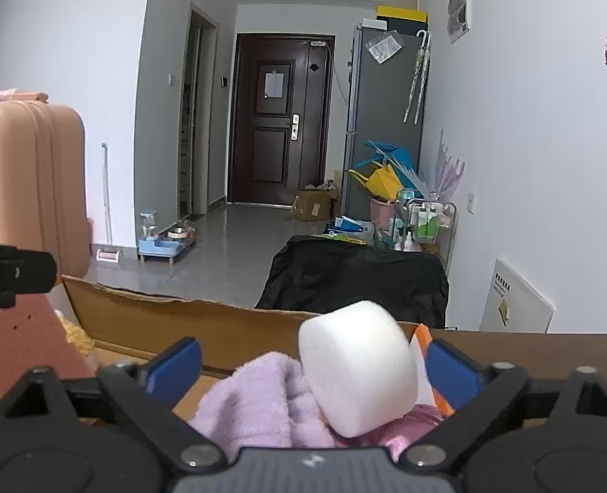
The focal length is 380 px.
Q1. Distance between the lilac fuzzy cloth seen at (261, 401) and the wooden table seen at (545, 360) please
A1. about 34.9 centimeters

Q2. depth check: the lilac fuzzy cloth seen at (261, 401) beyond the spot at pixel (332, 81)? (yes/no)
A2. no

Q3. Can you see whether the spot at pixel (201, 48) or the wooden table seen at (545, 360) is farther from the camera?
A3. the spot at pixel (201, 48)

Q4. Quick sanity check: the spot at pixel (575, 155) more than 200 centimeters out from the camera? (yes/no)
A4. no

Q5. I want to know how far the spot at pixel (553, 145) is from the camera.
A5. about 90.9 centimeters

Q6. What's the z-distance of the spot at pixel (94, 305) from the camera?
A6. about 31.6 centimeters

